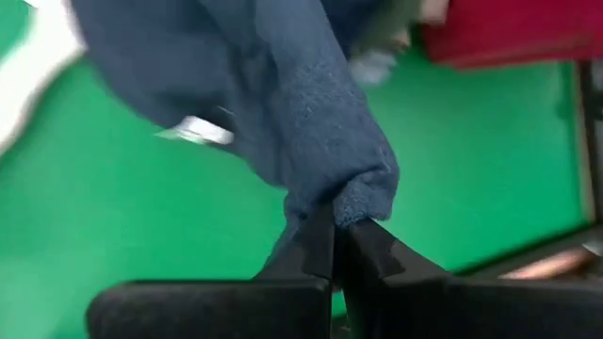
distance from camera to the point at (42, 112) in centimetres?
28.7 cm

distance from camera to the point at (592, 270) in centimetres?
40.5 cm

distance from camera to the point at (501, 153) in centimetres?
36.2 cm

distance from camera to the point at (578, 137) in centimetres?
37.2 cm

